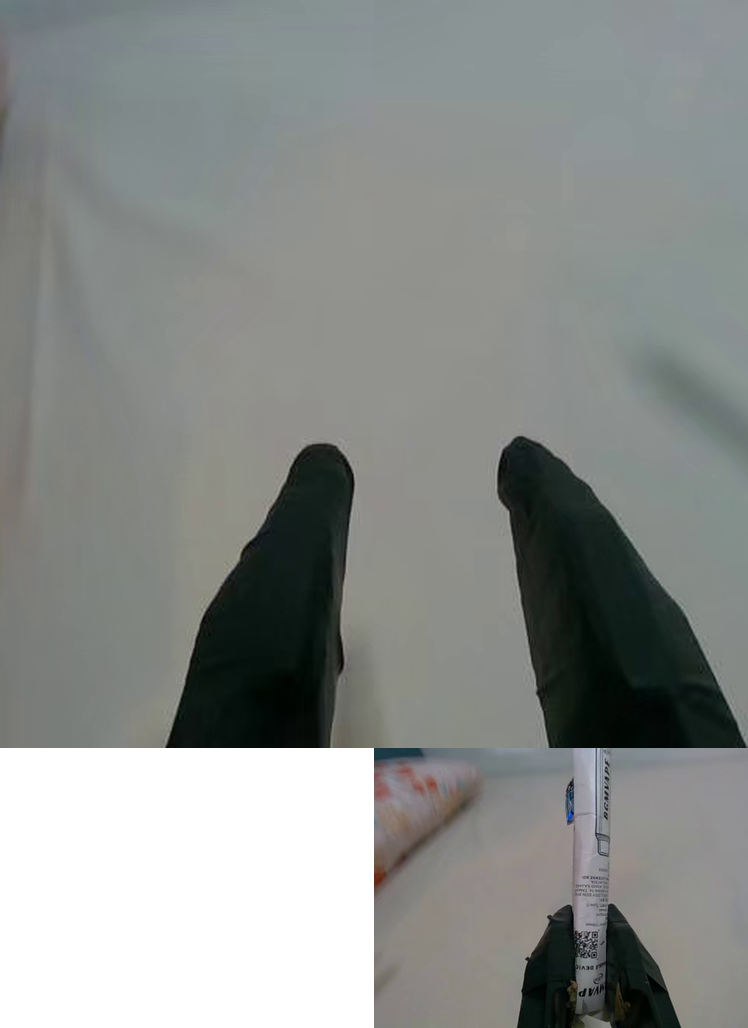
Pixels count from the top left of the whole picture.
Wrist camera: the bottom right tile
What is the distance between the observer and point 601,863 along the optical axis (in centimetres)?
8.2

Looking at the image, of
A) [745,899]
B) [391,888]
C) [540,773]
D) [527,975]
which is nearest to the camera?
[527,975]

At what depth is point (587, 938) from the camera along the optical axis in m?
0.076

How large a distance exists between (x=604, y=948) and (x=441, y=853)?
46.2 centimetres

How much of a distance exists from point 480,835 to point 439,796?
0.502 feet

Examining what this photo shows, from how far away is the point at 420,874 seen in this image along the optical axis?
1.365 feet

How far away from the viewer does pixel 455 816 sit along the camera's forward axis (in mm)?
604

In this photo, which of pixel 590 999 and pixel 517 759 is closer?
pixel 590 999

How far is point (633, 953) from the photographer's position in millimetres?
68

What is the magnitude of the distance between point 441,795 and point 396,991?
17.72 inches

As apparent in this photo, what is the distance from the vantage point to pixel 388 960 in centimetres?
27.4

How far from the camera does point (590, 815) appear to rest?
0.083m

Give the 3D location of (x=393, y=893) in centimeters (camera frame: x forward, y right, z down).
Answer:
(38.5, -26.9, 1.5)

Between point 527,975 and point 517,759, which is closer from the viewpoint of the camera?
point 527,975

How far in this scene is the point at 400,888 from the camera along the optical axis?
1.284ft

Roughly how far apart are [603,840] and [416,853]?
50.4 centimetres

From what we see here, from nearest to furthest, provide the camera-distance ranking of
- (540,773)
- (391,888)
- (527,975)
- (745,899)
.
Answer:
(527,975)
(745,899)
(391,888)
(540,773)

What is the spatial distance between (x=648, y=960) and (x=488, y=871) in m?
0.346

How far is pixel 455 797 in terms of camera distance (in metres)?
0.589

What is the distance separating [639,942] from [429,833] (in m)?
0.561

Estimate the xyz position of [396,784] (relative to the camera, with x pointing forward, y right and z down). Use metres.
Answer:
(0.475, -0.324, -0.199)

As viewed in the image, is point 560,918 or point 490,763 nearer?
point 560,918

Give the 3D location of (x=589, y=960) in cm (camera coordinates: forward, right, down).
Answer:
(7.5, 0.9, 2.4)
